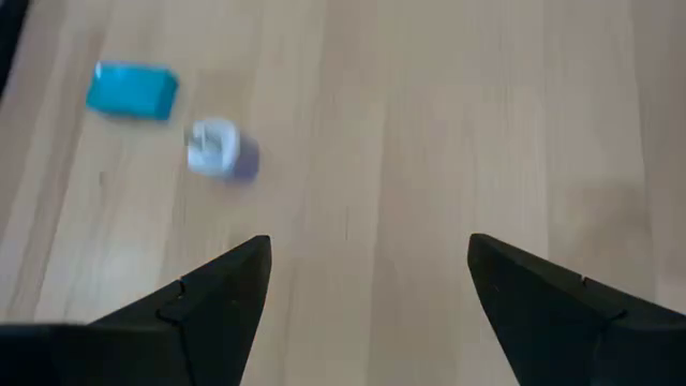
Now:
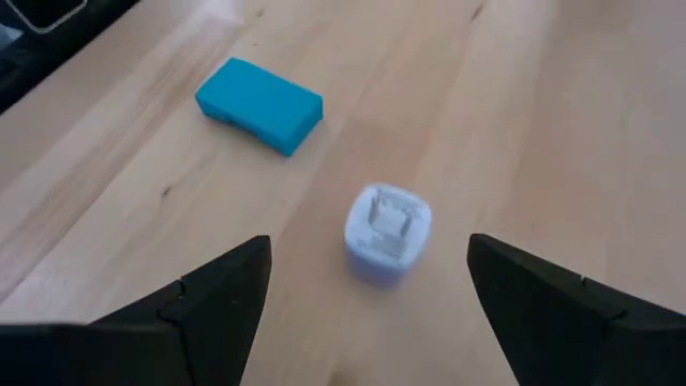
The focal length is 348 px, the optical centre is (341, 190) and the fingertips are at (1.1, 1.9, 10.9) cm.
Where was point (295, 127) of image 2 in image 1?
[156, 100]
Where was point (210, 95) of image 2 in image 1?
[97, 99]
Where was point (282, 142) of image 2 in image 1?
[154, 114]
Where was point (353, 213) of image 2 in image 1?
[190, 148]
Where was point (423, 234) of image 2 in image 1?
[231, 142]
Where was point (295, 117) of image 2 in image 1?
[154, 93]
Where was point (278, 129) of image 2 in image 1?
[146, 107]
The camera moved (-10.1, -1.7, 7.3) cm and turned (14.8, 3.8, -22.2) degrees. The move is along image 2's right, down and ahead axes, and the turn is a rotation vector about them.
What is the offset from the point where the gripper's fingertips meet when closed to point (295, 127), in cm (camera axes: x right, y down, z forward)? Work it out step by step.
In image 1: (156, 100)
Lens distortion: small
With the camera's turn undone = (156, 100) rotated by (-14.8, -3.8, 22.2) degrees = (168, 123)
Shift in x = 168 - 295 = -127 px
Pixels from centre = 168 - 341 = -173 px
Depth = (focal length * move right - pixels from centre * move ahead) / shift = (348 * (-10.1) - (-173) * 7.3) / (-127) = (-3514.8 - (-1262.9)) / (-127) = -2251.9 / (-127) = 17.7 cm
Right of the camera = (x - centre x) * depth / focal length = (295 - 341) * 17.7 / 348 = -2.3 cm
Down from the camera = (y - centre y) * depth / focal length = (127 - 190) * 17.7 / 348 = -3.2 cm
From the fingertips = (right, down, depth) - fingertips = (-2.3, -3.2, 17.7) - (1.1, 1.9, 10.9) = (-3.4, -5.1, 6.8) cm
Between the fingers? no
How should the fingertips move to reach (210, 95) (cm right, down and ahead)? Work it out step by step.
In image 1: (97, 99)
Lens distortion: small
With the camera's turn undone = (97, 99) rotated by (-14.8, -3.8, 22.2) degrees = (115, 100)
Shift in x = 115 - 210 = -95 px
Pixels from centre = 115 - 341 = -226 px
Depth = (focal length * move right - pixels from centre * move ahead) / shift = (348 * (-10.1) - (-226) * 7.3) / (-95) = (-3514.8 - (-1649.8)) / (-95) = -1865 / (-95) = 19.6 cm
Right of the camera = (x - centre x) * depth / focal length = (210 - 341) * 19.6 / 348 = -7.4 cm
Down from the camera = (y - centre y) * depth / focal length = (95 - 190) * 19.6 / 348 = -5.4 cm
From the fingertips = (right, down, depth) - fingertips = (-7.4, -5.4, 19.6) - (1.1, 1.9, 10.9) = (-8.5, -7.3, 8.7) cm
Between the fingers? no
